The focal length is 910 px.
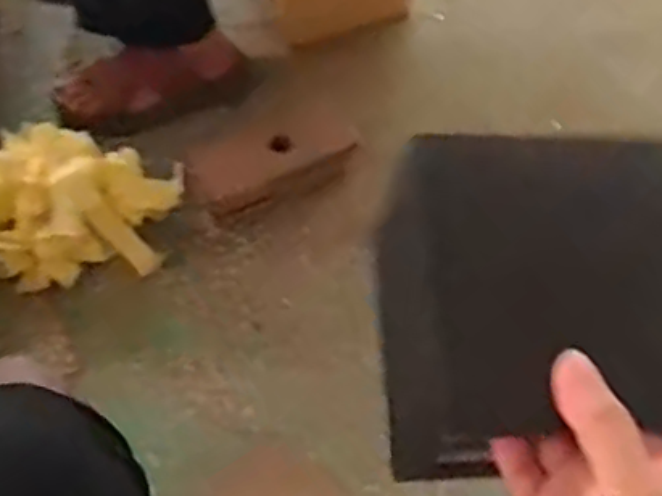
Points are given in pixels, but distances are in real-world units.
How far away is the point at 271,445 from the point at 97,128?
0.488 metres

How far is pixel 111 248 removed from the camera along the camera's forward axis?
1044 millimetres

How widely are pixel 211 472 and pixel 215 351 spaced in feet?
0.481

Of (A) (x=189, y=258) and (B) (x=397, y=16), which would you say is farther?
(B) (x=397, y=16)

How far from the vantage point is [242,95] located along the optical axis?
1.215 metres

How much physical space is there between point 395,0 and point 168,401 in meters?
0.690

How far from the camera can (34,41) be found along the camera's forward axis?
1.282 m

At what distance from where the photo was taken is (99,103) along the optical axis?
116.2cm

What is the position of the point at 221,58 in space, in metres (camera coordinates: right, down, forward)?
(-0.145, -0.251, 1.205)

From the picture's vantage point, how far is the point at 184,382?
0.961 m

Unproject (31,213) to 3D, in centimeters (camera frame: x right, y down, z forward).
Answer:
(-32.5, -3.8, 98.6)

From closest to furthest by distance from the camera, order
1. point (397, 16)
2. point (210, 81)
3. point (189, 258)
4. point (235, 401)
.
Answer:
point (235, 401)
point (189, 258)
point (210, 81)
point (397, 16)

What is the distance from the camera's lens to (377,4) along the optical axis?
1312mm

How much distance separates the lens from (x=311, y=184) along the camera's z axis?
3.635 feet

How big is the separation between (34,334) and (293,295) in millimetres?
290

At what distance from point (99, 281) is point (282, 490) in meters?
0.335

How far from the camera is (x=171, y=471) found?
890 mm

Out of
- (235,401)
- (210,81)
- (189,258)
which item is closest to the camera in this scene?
(235,401)

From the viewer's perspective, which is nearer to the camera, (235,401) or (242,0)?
(235,401)

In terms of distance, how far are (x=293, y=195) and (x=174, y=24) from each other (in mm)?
419

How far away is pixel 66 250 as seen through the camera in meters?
1.007

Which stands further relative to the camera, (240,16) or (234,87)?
(240,16)

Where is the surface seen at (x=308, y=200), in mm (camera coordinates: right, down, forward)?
(-27, -58, 1102)
